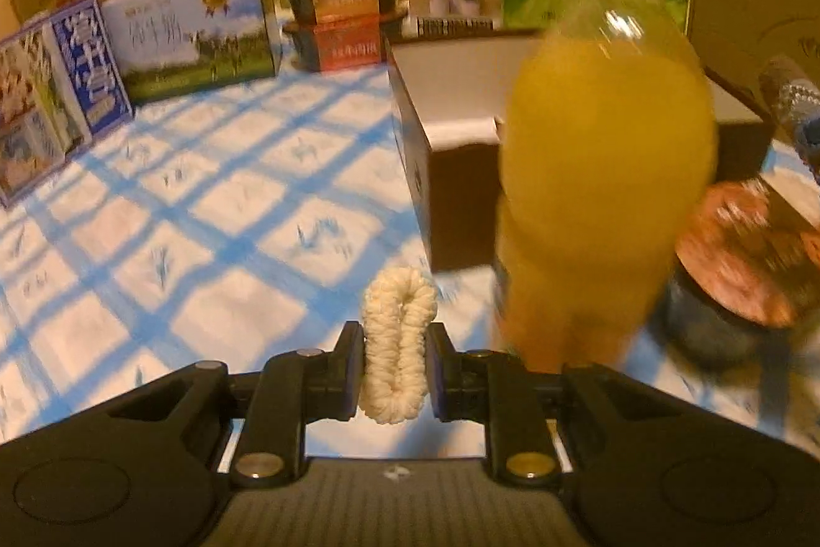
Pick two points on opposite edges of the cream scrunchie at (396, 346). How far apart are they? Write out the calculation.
Real span ≈ 5.5 cm
Opposite edges: (395, 424), (400, 266)
Span in pixels = √((400 - 395)² + (424 - 266)²) = 158 px
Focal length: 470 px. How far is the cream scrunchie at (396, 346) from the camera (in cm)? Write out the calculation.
Distance from the camera = focal length × real span / span in pixels = 470 × 5.5 / 158 = 16.4 cm
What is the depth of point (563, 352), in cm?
20.0
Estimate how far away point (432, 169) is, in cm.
30.4
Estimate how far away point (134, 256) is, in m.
0.41
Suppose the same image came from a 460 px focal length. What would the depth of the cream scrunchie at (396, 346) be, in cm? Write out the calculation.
Distance from the camera = focal length × real span / span in pixels = 460 × 5.5 / 158 = 16.0 cm
